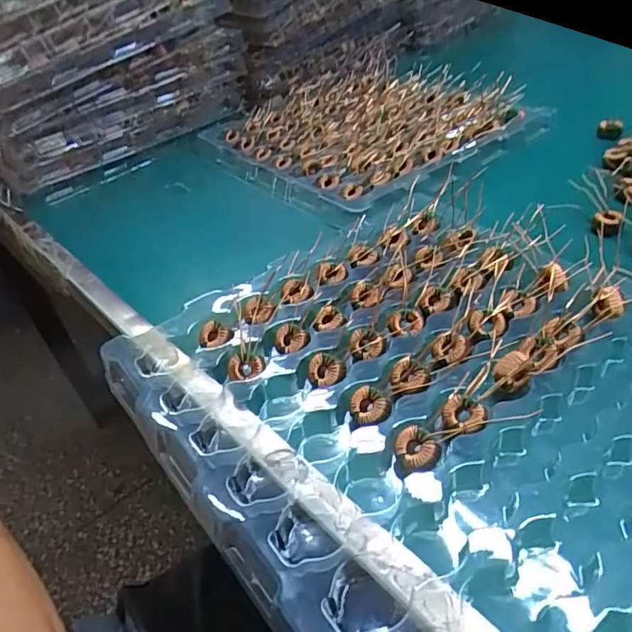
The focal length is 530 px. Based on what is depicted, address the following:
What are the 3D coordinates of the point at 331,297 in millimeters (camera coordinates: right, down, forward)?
(10, -13, 362)

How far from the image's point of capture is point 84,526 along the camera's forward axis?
107.0 centimetres

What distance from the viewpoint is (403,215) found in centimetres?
43.0

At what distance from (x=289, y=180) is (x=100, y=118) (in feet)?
0.751

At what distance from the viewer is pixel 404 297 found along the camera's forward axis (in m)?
0.355

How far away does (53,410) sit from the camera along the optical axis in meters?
1.298

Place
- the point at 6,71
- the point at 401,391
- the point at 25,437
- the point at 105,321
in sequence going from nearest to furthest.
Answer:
the point at 401,391 < the point at 105,321 < the point at 6,71 < the point at 25,437

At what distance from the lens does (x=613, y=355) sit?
0.309 m

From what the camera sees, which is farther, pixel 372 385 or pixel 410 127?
pixel 410 127

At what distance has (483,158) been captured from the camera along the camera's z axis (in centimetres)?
52.2

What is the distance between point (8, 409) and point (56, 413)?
148 millimetres

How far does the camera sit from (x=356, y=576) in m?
0.229

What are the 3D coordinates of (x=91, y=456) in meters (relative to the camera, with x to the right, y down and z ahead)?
(-0.507, 0.317, 1.199)

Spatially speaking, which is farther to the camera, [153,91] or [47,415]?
[47,415]

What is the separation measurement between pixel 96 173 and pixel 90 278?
0.215 meters

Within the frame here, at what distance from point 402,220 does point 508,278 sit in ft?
0.348

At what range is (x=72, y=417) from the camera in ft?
4.210

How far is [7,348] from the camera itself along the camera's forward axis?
1452mm

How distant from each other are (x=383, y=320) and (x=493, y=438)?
10.4 centimetres

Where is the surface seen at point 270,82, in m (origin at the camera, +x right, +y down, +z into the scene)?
(-0.063, -0.324, 0.735)

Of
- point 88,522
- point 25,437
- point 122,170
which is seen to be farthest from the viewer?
point 25,437

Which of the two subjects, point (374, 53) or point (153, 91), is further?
point (374, 53)

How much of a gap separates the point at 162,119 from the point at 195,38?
0.441 ft
